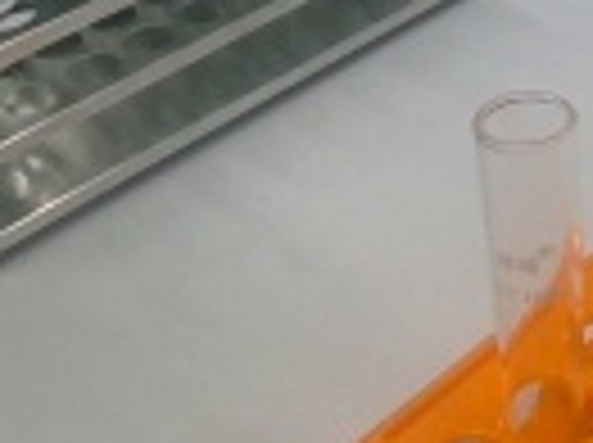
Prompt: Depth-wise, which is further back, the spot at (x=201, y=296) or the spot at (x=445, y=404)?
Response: the spot at (x=201, y=296)

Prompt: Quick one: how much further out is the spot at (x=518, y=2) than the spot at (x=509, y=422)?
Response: ~8.5 in

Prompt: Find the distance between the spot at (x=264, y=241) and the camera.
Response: ~12.2 in

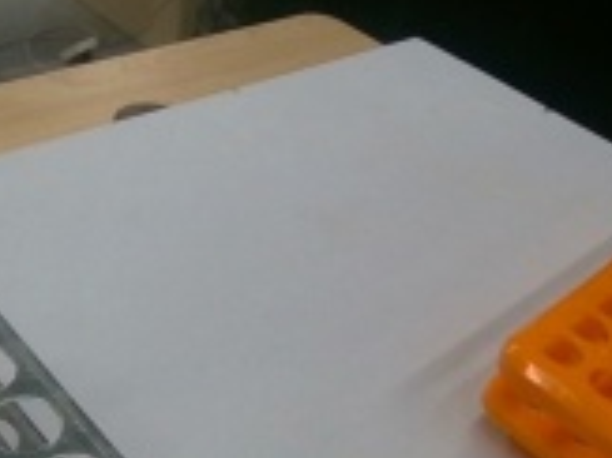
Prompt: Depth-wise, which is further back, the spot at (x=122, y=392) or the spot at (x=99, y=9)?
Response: the spot at (x=99, y=9)

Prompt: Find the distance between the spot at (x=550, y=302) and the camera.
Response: ~16.3 in

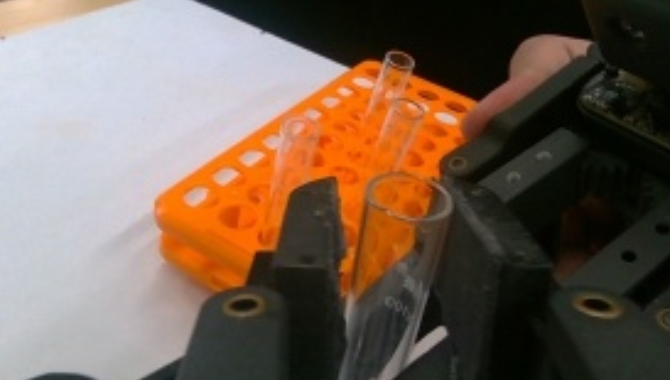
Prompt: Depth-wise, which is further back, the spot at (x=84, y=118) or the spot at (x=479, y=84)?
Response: the spot at (x=479, y=84)

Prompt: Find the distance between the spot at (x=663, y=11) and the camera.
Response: ~4.1 in

